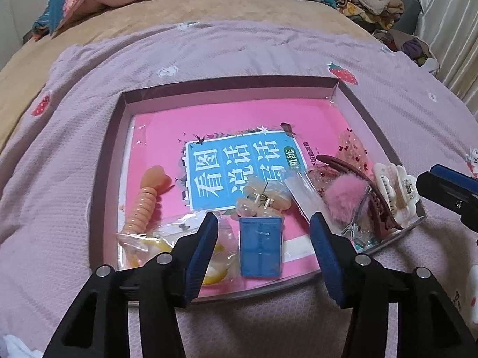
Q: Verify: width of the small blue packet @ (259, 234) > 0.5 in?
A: yes
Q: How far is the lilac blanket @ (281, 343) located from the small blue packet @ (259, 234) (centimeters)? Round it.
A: 10 cm
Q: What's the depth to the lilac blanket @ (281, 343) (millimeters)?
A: 127 mm
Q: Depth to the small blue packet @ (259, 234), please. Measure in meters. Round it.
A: 0.14 m
